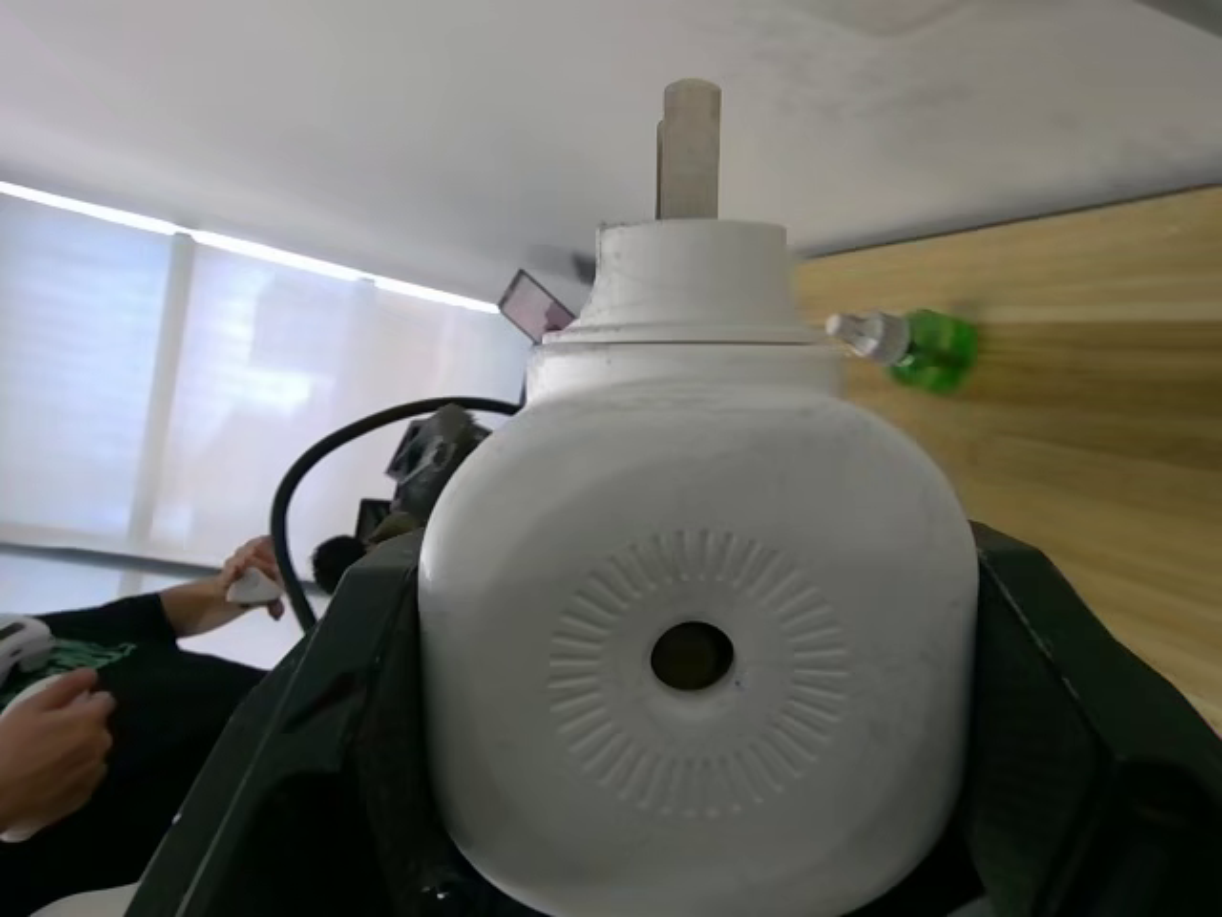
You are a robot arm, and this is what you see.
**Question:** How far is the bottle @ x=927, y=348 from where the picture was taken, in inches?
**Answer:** About 16.2 inches from the camera.

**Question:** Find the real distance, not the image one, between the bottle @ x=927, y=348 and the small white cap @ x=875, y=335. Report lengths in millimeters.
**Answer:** Roughly 32 millimeters.

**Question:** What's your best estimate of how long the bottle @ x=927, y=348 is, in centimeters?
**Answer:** 8.3 centimeters end to end.

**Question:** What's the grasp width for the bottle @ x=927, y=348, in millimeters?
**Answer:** My estimate is 38 millimeters.

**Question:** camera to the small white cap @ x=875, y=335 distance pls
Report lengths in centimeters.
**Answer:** Looks like 40.7 centimeters.

